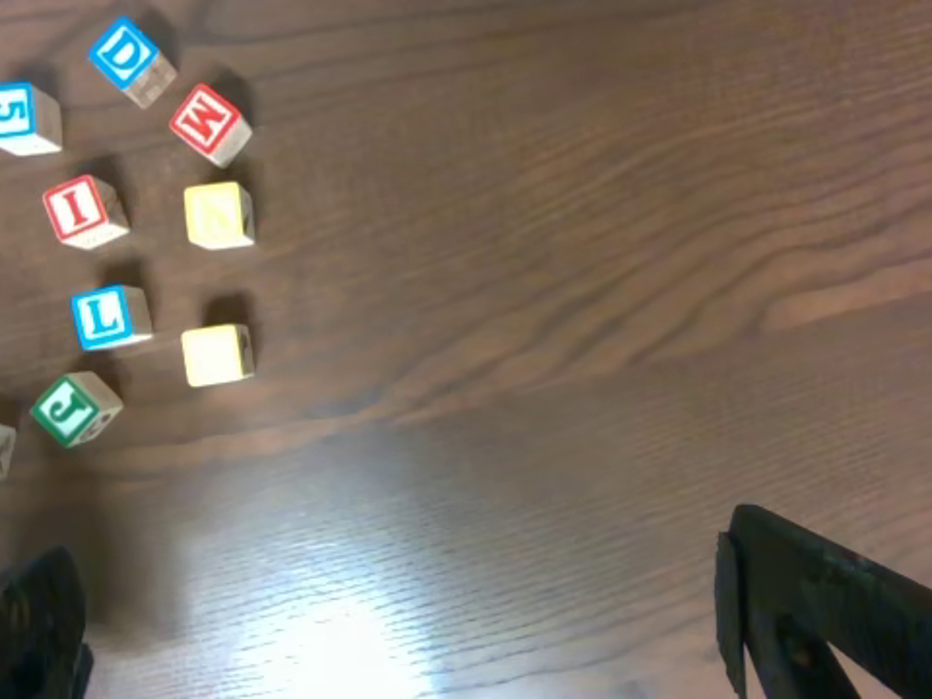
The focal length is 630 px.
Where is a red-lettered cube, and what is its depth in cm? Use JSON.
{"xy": [84, 206], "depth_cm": 34.8}
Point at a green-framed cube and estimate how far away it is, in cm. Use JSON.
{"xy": [74, 408], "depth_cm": 35.1}
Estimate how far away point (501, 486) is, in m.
0.37
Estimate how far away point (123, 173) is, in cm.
37.8
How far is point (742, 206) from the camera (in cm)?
36.5
